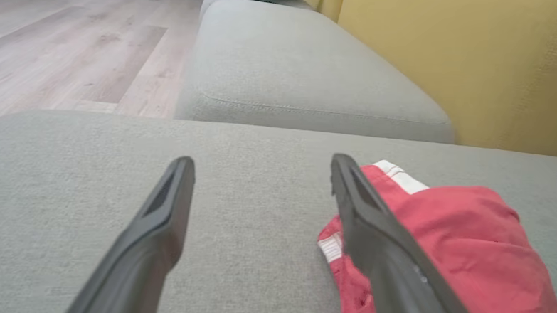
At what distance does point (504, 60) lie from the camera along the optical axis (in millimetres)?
666

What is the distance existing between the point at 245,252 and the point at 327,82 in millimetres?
508

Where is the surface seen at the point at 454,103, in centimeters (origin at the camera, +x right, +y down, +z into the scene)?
(39.2, -11.9, 78.7)

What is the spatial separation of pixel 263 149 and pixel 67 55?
1.54 metres

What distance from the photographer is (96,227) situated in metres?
0.26

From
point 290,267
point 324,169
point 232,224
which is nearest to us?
point 290,267

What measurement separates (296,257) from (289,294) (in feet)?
0.11

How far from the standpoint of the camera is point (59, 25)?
74.74 inches

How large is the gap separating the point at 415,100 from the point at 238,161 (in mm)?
507

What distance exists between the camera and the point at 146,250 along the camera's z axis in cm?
7.3

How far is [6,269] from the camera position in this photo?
221mm

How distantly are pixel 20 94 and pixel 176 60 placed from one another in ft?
2.43

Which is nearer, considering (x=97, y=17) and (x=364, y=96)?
(x=364, y=96)

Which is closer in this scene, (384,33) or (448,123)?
(448,123)

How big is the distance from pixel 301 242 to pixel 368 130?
0.43 m

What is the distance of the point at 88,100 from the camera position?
119.7 centimetres

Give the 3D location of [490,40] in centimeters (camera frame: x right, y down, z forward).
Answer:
(42.6, -23.4, 69.9)

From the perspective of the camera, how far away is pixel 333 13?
65.09 inches

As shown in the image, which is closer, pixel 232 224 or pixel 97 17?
pixel 232 224

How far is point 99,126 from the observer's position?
15.78 inches

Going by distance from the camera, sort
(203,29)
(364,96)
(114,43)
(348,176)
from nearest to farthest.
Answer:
(348,176) → (364,96) → (203,29) → (114,43)

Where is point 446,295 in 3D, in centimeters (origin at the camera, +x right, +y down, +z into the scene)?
(3.0, 2.5, 6.5)

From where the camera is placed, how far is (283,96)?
0.64 meters
